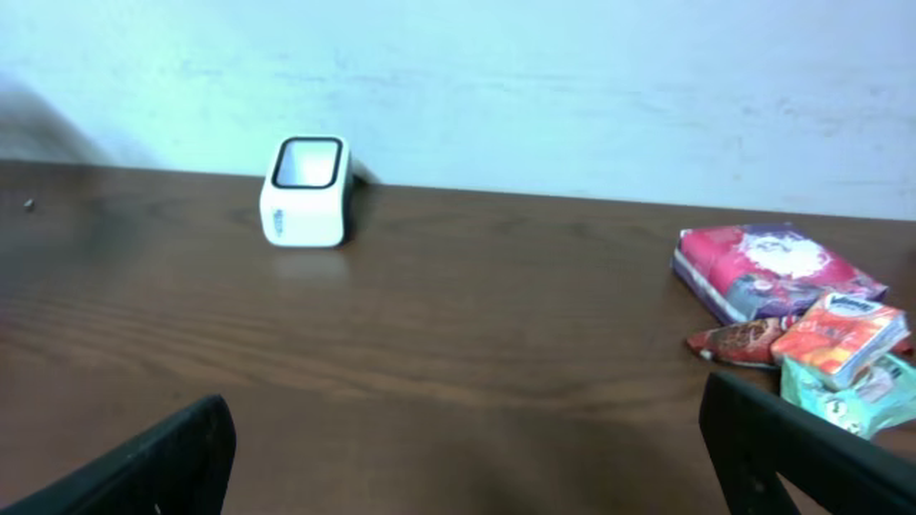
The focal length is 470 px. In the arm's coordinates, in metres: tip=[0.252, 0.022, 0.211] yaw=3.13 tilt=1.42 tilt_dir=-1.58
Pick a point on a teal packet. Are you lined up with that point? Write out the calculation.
Teal packet: pixel (869, 406)
Spot straight below the gripper: below the picture
Gap right in the picture ≈ 0.291 m
Gap up in the picture ≈ 0.151 m
Picture right, in the arm's axes = (cos(yaw), sin(yaw)) = (cos(3.13), sin(3.13)) = (-1.000, 0.012)
Picture up, in the arm's axes = (-sin(yaw), cos(yaw)) = (-0.012, -1.000)
Move = gap right × picture right + gap up × picture up = 0.291 × (-1.000, 0.012) + 0.151 × (-0.012, -1.000) = (-0.293, -0.148) m
Target = tip + move = (0.252, 0.022) + (-0.293, -0.148) = (-0.041, -0.126) m
Length of the move = √((-0.293)² + (-0.148)²) = 0.328 m
Lined up (within 0.02 m)? 0.328 ≥ 0.02, so no
